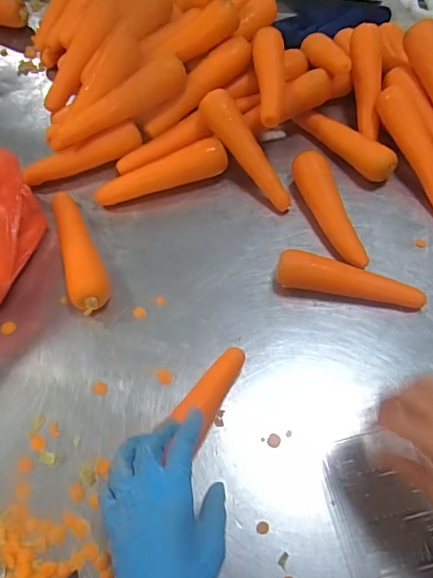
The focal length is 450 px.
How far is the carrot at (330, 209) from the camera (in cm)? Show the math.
Endpoints: (307, 150), (357, 267)
Actual span ≈ 16.9 cm
Span in the image = √((357 - 307)² + (267 - 150)²) = 127 px
Distance from the camera = focal length · actual span / span in the image = 450 · 16.9 / 127 = 59.9 cm
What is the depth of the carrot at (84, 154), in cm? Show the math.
Endpoints: (25, 181), (139, 133)
Actual span ≈ 17.3 cm
Span in the image = √((139 - 25)² + (181 - 133)²) = 124 px
Distance from the camera = focal length · actual span / span in the image = 450 · 17.3 / 124 = 62.8 cm
